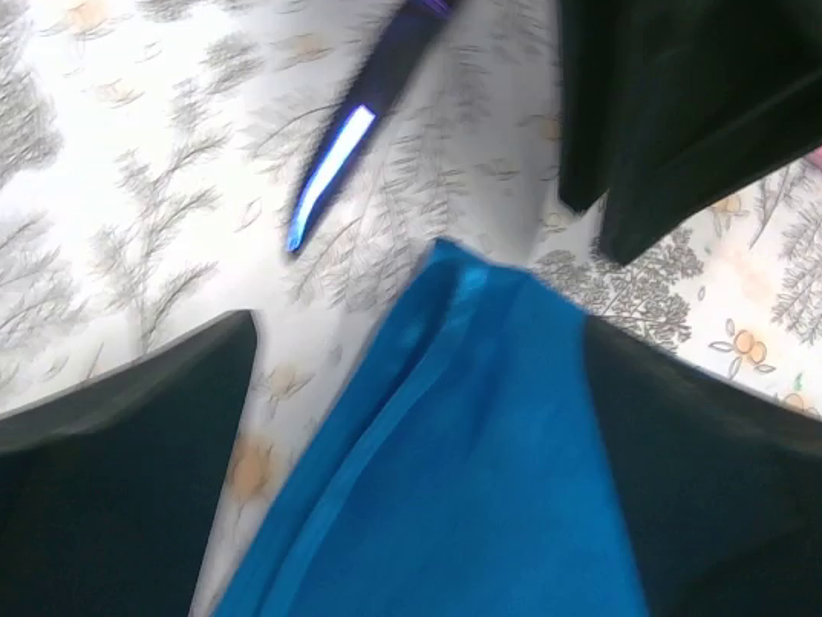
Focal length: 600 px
In the left-right direction, the dark purple knife at pixel x=366, y=112 is displaced from the claw by 1.9 cm left.
Measured along the approach axis, the fingertips are short of the dark purple knife at pixel x=366, y=112 by 9.3 cm.
